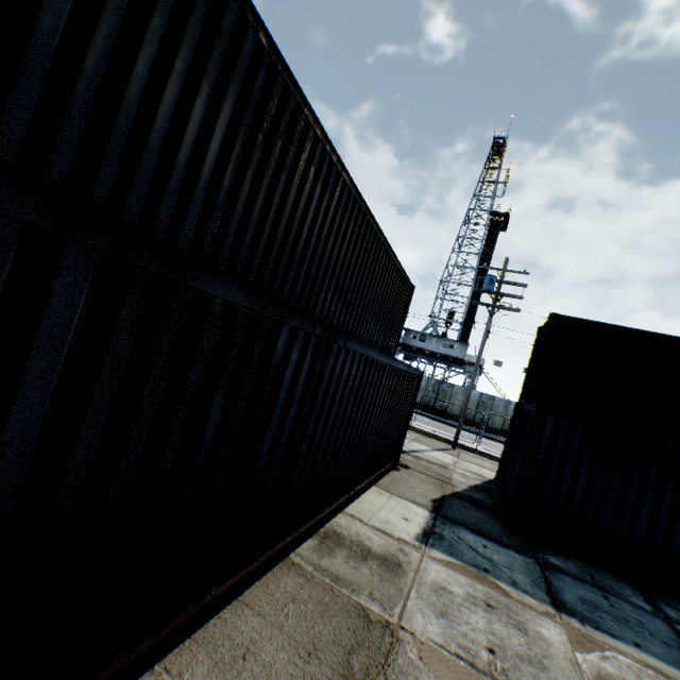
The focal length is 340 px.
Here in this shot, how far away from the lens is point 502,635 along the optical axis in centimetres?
416

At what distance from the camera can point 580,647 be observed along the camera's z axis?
4.39 metres

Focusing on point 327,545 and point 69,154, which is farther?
point 327,545

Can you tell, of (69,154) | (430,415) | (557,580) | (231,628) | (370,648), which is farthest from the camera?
(430,415)

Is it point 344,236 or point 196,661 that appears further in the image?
point 344,236

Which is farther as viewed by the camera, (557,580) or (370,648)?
(557,580)

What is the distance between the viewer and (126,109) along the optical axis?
2846mm

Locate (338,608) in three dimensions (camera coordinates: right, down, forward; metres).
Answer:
(-0.02, 2.99, 3.79)

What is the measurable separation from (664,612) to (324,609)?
6716 mm

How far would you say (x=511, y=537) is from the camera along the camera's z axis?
24.5 feet

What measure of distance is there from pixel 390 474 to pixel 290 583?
5.84 m

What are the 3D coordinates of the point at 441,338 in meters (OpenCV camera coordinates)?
(11.14, -0.17, 37.31)

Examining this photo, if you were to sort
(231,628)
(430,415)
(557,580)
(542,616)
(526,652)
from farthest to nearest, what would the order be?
(430,415) > (557,580) > (542,616) > (526,652) > (231,628)

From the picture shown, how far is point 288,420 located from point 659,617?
750 centimetres

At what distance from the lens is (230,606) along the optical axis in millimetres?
3379

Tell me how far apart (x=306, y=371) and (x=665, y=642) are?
6.88m

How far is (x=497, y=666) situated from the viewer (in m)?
3.65

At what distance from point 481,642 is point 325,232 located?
6.19m

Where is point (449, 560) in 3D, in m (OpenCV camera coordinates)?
(1.82, 3.64, 5.62)

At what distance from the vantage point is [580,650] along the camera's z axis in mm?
4324

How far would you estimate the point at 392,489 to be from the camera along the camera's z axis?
823 centimetres

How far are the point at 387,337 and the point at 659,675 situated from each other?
859cm

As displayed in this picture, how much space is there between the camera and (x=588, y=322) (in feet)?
34.2
